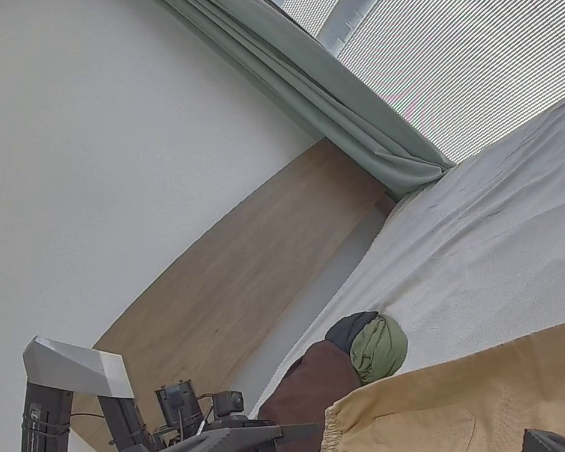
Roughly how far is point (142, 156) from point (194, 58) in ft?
2.04

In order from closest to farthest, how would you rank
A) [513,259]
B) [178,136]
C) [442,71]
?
[513,259], [442,71], [178,136]

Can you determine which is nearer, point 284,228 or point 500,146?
point 500,146

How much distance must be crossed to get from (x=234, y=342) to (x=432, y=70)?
1204 mm

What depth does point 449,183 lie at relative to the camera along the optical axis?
99.5 centimetres

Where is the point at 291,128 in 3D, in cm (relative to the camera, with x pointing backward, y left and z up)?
(-148.1, -3.1, 45.5)

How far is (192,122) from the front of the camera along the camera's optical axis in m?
1.34

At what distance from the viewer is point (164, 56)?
1.45 meters

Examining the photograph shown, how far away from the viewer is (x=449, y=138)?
1.15m

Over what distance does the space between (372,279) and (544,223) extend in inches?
20.52

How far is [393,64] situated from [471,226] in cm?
86.0

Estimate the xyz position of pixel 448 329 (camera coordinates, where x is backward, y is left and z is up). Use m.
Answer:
(-0.389, -0.236, -0.148)

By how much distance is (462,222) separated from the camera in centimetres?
63.0

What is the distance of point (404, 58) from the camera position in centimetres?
109.6

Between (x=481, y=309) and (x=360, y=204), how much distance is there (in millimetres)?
1035

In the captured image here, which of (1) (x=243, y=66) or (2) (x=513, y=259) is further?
(1) (x=243, y=66)

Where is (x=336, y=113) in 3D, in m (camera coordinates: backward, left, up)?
(-1.298, -0.211, 0.478)

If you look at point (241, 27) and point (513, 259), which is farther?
point (241, 27)

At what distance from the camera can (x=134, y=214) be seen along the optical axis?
1104mm

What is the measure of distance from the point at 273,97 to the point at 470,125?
90.2cm

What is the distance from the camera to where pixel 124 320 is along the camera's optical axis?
928 millimetres

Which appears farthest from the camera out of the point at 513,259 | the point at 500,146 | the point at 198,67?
the point at 198,67

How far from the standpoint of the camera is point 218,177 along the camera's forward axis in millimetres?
1260
